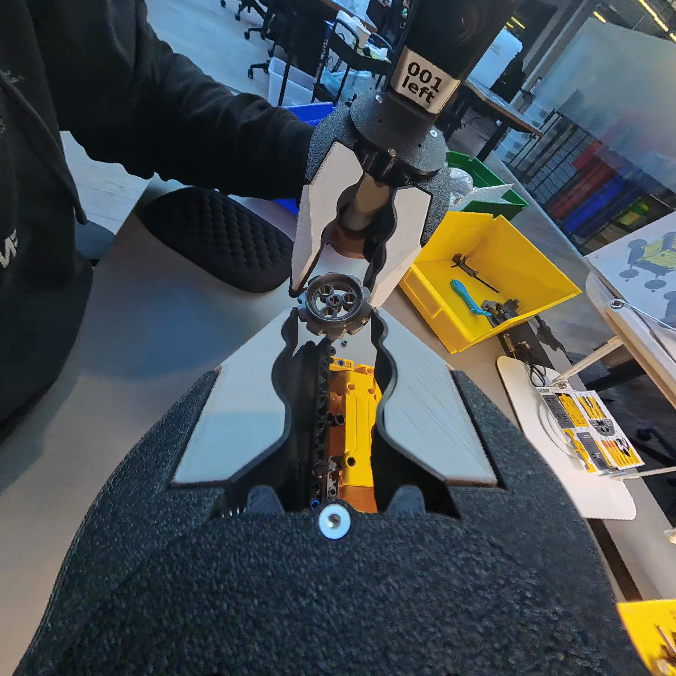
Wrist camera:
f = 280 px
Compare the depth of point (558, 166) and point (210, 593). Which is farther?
Point (558, 166).

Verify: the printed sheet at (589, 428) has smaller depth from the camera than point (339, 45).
Yep.

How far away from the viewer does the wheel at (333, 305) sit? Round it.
14 centimetres.

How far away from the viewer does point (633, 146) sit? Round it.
336 centimetres.

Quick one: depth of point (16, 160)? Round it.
17 centimetres.

